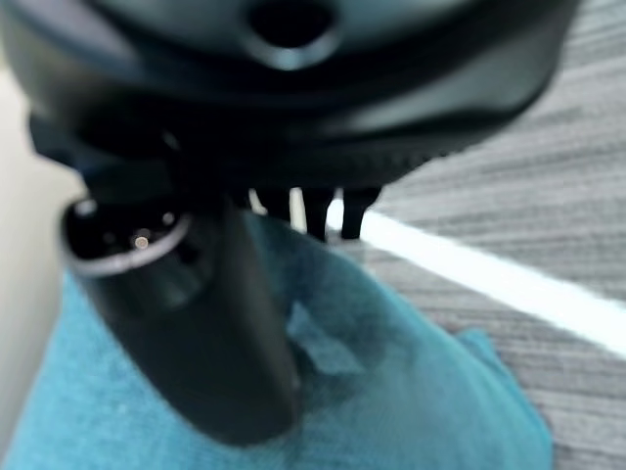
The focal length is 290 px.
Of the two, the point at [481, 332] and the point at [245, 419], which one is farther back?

point at [481, 332]

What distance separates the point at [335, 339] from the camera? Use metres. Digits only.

0.135

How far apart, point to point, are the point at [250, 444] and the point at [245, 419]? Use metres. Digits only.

0.018

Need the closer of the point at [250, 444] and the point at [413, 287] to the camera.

point at [250, 444]

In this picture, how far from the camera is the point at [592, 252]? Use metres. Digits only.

0.318

